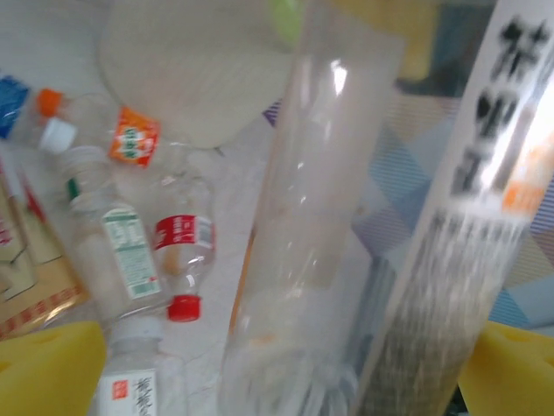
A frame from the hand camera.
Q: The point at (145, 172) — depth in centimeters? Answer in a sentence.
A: The camera sees the point at (145, 172) at a depth of 39.9 cm.
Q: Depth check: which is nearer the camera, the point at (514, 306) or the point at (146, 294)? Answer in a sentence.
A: Of the two, the point at (514, 306) and the point at (146, 294), the one nearest the camera is the point at (146, 294).
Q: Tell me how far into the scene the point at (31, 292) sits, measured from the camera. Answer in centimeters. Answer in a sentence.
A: The point at (31, 292) appears at a camera distance of 21.1 cm.
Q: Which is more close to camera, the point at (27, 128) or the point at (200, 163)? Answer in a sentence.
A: Of the point at (27, 128) and the point at (200, 163), the one in front from the camera's view is the point at (27, 128).
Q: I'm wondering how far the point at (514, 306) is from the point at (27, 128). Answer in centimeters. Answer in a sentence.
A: distance from the point at (27, 128) to the point at (514, 306) is roughly 75.6 cm
